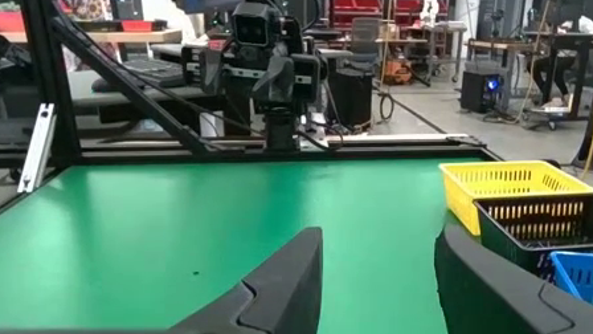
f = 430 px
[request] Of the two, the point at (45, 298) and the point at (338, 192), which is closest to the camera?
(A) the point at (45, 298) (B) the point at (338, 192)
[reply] (A) the point at (45, 298)
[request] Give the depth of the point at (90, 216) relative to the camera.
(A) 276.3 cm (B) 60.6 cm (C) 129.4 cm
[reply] (B) 60.6 cm
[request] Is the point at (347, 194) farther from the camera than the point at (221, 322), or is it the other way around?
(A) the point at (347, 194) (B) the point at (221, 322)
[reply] (A) the point at (347, 194)
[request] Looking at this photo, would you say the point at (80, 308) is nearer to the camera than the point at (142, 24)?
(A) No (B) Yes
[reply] (B) Yes
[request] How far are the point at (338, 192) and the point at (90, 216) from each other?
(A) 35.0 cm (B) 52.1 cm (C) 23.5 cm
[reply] (A) 35.0 cm
